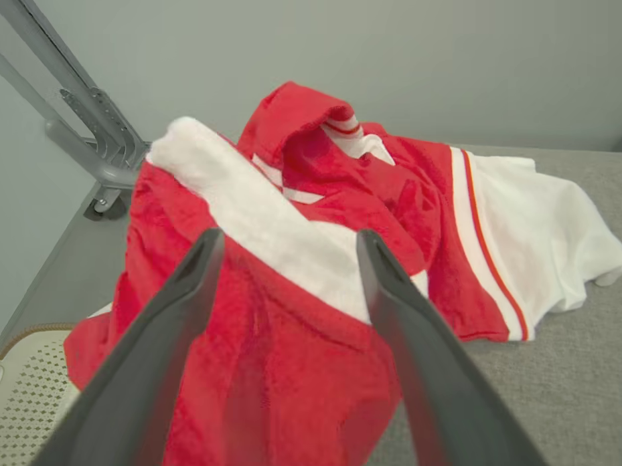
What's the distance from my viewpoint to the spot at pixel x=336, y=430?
11.0 cm
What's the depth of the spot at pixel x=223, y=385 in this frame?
11.6 cm
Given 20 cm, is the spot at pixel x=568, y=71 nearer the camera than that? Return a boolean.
false
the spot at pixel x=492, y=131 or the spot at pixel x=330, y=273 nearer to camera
the spot at pixel x=330, y=273
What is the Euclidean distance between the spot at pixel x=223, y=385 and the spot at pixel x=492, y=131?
58.2 cm
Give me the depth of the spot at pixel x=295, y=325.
11.5 cm
